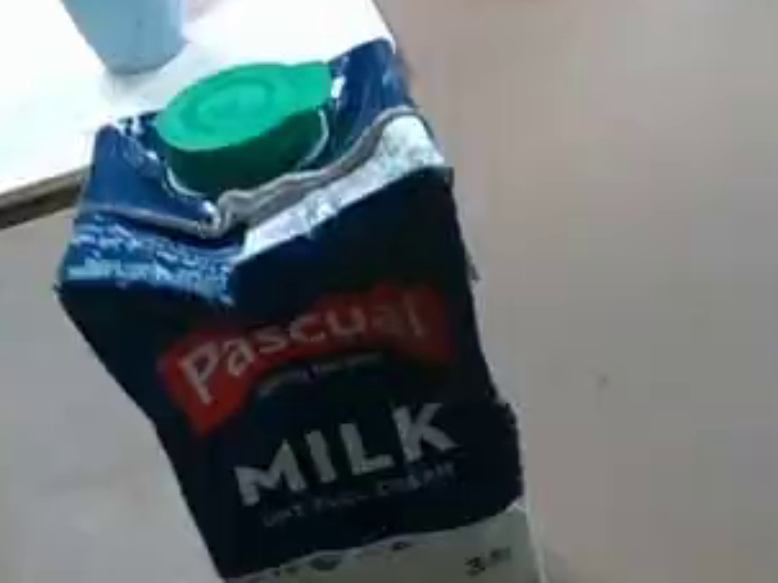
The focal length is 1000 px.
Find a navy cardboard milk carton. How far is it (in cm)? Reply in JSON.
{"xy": [268, 283], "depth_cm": 16.3}
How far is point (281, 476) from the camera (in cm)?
19.8
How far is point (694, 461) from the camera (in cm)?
34.1
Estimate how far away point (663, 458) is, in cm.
34.4
